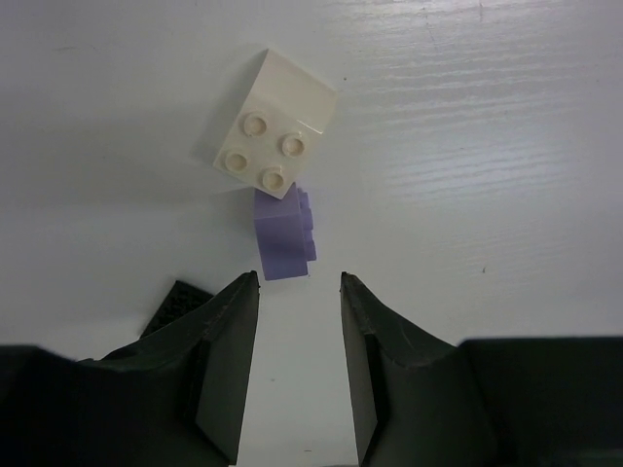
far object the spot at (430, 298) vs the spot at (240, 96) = the spot at (430, 298)
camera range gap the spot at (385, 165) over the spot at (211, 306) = 3 inches
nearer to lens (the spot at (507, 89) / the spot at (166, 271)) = the spot at (507, 89)
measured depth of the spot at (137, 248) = 7 inches
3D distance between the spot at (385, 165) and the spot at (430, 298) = 4 inches
